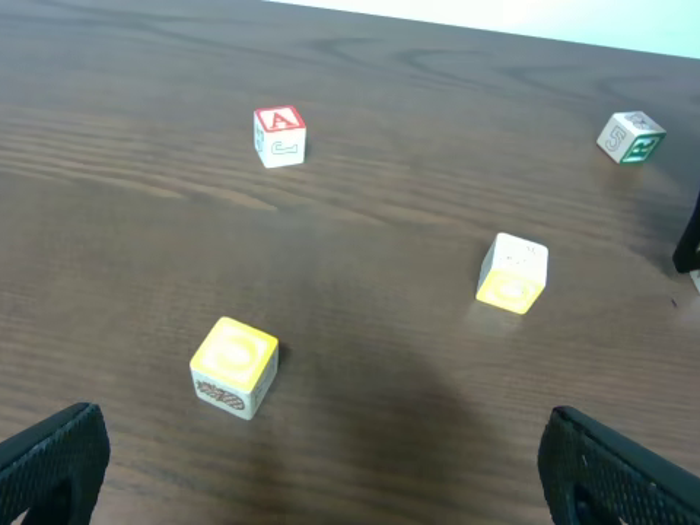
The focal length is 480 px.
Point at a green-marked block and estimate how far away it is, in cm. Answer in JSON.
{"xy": [632, 137], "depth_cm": 36.7}
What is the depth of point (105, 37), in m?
0.45
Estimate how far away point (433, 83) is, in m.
0.45
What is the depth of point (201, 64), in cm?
43.4
